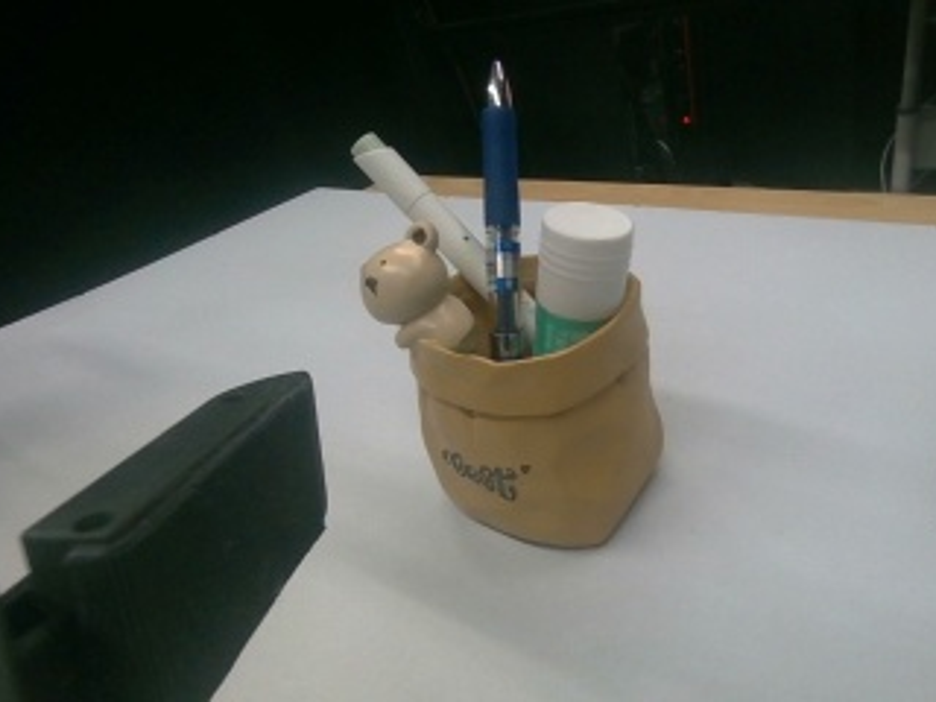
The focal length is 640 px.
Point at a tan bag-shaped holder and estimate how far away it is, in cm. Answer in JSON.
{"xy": [542, 425], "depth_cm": 18.4}
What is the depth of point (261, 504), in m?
0.07
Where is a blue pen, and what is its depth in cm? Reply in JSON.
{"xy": [498, 124], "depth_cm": 20.8}
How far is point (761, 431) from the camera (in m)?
0.24
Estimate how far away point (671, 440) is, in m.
0.25
